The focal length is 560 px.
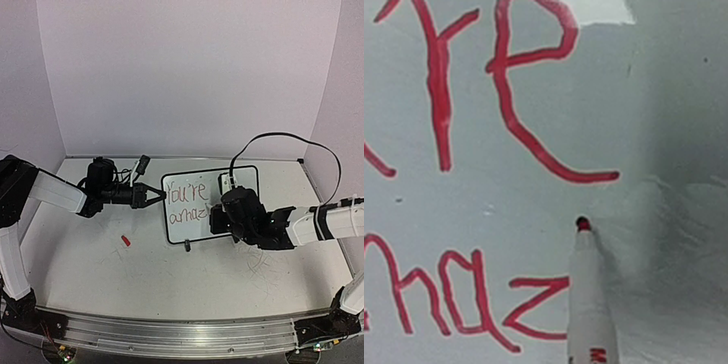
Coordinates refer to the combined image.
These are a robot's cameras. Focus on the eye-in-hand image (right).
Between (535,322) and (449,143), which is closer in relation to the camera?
(449,143)

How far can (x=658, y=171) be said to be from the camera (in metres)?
0.13

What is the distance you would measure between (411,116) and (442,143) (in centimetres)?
1.1

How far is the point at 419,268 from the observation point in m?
0.16

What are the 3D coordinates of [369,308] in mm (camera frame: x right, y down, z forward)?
(-58, 42, 177)

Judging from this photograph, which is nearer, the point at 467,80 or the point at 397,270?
the point at 467,80

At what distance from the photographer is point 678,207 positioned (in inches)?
5.33

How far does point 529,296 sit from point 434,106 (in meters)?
0.06

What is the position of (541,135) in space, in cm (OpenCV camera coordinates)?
(-0.1, -1.1, 13.5)

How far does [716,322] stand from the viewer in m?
0.15

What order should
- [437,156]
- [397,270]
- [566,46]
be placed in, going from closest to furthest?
[566,46] < [437,156] < [397,270]

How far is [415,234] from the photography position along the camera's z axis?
15.7cm

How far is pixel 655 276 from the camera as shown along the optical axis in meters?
0.15

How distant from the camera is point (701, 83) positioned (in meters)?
0.12

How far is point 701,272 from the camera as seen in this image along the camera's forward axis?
0.468 ft

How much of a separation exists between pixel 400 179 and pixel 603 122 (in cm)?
5.9

